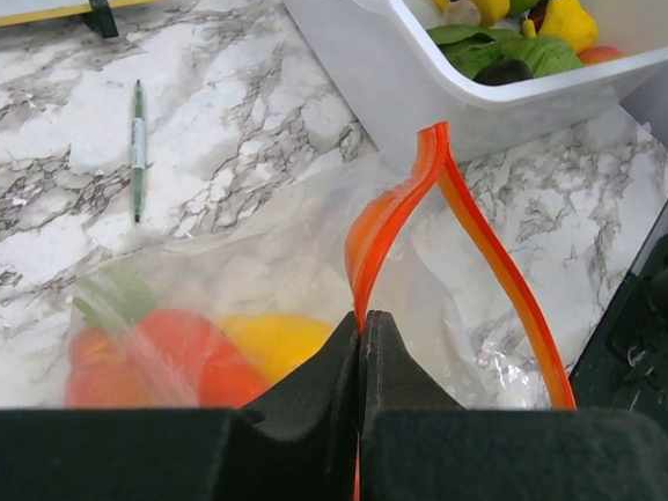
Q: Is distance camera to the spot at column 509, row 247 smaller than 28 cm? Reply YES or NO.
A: NO
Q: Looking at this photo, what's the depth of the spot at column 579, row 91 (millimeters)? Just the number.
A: 445
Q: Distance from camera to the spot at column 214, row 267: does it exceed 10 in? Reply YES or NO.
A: YES
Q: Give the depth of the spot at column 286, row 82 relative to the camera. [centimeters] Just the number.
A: 49.3
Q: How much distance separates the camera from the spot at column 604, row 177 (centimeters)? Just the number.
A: 57.3
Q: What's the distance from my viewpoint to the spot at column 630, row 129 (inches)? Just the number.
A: 25.0
